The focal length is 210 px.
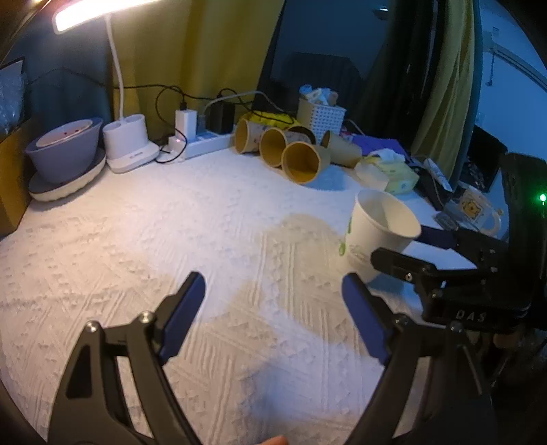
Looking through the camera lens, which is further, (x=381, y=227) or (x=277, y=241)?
(x=277, y=241)

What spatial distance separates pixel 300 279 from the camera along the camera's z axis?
0.203 metres

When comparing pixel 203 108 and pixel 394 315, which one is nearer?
pixel 394 315

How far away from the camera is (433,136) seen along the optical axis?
2.567 ft

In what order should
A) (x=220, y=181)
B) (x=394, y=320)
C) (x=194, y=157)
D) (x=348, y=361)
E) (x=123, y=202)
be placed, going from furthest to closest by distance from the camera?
1. (x=194, y=157)
2. (x=220, y=181)
3. (x=123, y=202)
4. (x=348, y=361)
5. (x=394, y=320)

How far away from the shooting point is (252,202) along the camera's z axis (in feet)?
0.944

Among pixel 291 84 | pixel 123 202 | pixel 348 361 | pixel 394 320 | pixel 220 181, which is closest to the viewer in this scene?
pixel 394 320

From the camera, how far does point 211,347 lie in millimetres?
135

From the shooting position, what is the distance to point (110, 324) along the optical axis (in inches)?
4.73

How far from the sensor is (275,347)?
145 mm

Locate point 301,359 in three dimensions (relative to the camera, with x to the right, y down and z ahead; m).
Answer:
(0.023, 0.109, 0.140)

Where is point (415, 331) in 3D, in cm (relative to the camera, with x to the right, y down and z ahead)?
(5.8, 4.4, 6.1)

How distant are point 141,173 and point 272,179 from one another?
0.230 metres

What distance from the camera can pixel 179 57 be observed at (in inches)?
11.60

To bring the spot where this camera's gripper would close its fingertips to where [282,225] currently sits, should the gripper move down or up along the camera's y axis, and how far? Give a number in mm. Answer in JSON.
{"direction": "up", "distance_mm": 30}

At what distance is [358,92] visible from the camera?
0.847 metres

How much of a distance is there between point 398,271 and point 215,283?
15.3cm

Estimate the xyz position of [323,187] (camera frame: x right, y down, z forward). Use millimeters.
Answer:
(90, -62, 357)

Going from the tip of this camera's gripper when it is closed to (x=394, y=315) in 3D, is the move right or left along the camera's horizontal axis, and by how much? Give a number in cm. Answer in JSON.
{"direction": "right", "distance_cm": 5.3}

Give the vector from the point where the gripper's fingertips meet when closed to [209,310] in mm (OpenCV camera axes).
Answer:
(-52, 39, 29)

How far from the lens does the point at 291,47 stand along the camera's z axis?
1.480 ft

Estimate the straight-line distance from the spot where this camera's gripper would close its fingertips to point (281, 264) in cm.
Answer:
8.5

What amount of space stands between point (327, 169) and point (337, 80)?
0.574 meters

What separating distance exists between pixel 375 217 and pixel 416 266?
10.1 centimetres

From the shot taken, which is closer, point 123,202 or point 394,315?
point 394,315

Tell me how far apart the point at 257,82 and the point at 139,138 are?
29.2cm

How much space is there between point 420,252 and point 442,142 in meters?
0.954
